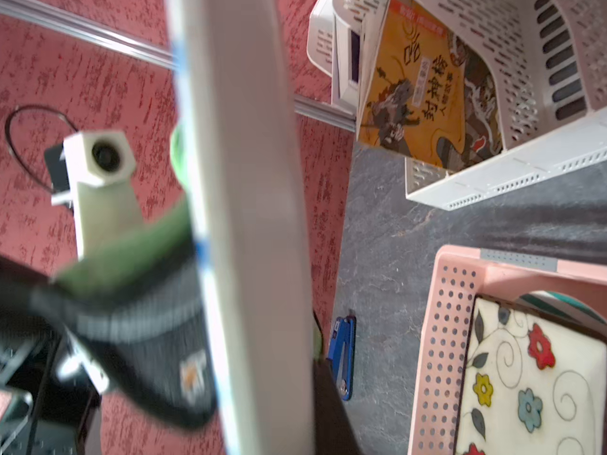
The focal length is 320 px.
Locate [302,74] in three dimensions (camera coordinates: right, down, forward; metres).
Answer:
(-0.003, -0.358, 0.773)

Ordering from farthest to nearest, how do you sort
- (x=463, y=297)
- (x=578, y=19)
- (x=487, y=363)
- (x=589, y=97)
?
(x=463, y=297), (x=487, y=363), (x=578, y=19), (x=589, y=97)

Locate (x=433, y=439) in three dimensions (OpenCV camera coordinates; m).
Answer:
(0.166, 0.253, 0.440)

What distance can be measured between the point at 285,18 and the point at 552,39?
0.43m

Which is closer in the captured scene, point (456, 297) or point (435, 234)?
point (456, 297)

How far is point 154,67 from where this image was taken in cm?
75.6

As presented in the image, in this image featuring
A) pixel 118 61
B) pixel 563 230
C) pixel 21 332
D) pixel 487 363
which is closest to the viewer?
pixel 21 332

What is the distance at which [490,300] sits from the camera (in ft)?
1.36

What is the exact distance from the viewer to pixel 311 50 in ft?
1.59

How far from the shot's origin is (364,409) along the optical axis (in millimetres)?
662

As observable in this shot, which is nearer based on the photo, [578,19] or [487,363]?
[578,19]

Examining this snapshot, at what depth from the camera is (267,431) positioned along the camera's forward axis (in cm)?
5.8

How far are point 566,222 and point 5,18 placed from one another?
1.07 metres

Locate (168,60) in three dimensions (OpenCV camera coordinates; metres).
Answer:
(-0.333, -0.384, 0.752)

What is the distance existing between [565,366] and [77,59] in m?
0.97

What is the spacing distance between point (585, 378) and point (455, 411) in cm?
21.5

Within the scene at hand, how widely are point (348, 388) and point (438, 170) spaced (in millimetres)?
460

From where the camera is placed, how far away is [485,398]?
1.339 ft

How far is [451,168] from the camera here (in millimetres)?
415

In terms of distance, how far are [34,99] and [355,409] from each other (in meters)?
0.92

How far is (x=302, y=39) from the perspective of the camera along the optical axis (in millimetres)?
644

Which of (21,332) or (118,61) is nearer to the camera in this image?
(21,332)

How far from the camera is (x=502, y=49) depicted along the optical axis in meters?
0.40
